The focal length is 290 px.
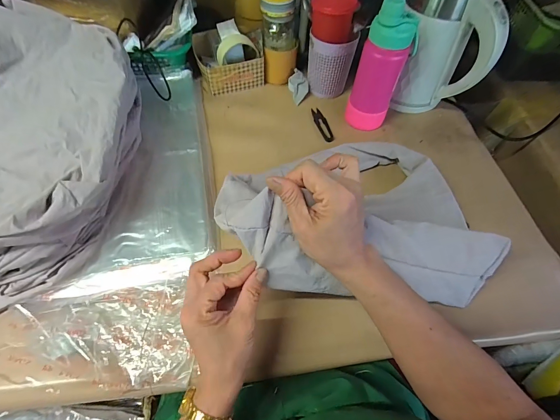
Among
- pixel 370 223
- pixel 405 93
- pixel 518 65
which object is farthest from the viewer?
pixel 518 65

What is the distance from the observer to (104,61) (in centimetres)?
44.3

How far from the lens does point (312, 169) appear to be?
0.253m

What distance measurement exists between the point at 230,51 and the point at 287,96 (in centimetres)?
14.6

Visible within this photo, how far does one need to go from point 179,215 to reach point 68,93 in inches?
9.45

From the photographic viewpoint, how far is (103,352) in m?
0.347

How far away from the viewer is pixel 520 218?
1.590 feet

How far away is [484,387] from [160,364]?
1.110 ft

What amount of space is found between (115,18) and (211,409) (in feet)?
2.190

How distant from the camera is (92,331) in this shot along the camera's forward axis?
1.169ft

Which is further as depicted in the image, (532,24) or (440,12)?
(532,24)

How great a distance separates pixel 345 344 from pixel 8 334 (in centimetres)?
40.0

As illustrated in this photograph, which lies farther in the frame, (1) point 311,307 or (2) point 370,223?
(1) point 311,307

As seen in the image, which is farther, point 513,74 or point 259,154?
point 513,74

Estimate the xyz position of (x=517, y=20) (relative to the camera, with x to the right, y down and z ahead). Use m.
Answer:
(0.540, -0.430, 0.666)

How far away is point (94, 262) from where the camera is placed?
40.3 cm

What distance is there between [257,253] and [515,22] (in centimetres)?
82.7

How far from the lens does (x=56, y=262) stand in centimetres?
37.7

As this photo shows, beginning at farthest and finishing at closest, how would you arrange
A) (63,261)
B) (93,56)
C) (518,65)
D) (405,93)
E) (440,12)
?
(518,65)
(405,93)
(440,12)
(93,56)
(63,261)

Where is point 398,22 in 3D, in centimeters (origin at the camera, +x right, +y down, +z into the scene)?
(17.6, -28.0, 43.8)

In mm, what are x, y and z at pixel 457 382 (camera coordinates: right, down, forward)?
(160, 156, 266)

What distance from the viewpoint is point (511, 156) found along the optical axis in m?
0.670

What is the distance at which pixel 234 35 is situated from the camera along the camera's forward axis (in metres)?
0.596
